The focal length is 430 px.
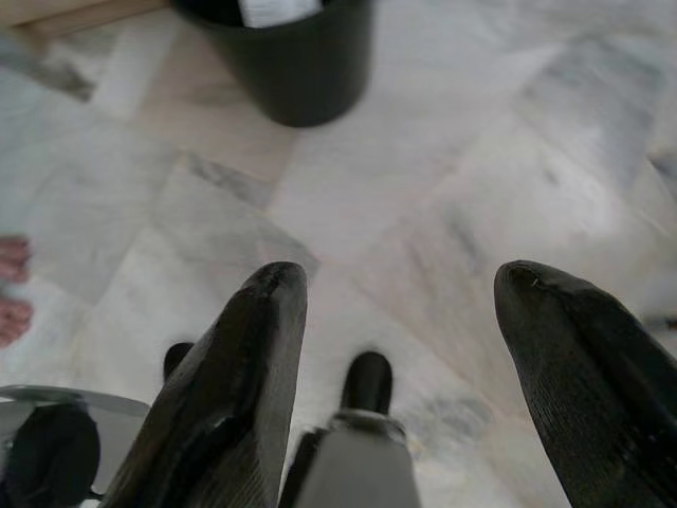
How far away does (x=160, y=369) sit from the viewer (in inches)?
28.55

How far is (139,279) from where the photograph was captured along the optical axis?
75.8cm

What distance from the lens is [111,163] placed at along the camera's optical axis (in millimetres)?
840

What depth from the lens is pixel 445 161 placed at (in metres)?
0.741

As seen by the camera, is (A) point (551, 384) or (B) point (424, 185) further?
(B) point (424, 185)

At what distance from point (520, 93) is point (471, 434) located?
22.98 inches

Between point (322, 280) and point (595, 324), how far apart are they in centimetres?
66.2

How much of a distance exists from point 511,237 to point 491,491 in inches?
15.75

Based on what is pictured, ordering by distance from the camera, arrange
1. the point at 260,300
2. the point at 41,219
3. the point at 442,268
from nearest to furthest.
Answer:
the point at 260,300
the point at 442,268
the point at 41,219

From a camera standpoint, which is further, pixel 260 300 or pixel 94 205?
pixel 94 205

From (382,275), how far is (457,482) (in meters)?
0.340

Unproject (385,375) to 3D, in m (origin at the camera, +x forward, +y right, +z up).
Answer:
(0.672, 0.075, -0.200)

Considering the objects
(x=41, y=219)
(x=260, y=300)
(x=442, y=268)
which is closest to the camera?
(x=260, y=300)

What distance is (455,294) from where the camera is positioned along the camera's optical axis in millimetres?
703

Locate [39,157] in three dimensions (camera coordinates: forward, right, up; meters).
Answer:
(0.869, -0.605, 0.184)

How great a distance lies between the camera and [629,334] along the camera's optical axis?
6.4 centimetres

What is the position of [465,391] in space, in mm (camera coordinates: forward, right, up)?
(677, 204, -227)

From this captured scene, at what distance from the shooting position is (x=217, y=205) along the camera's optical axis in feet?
2.535

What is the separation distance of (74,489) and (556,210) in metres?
0.730

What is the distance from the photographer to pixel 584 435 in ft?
0.212

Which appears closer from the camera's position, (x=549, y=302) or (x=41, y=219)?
(x=549, y=302)

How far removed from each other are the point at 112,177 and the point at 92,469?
0.650m

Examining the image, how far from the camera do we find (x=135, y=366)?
72.8cm
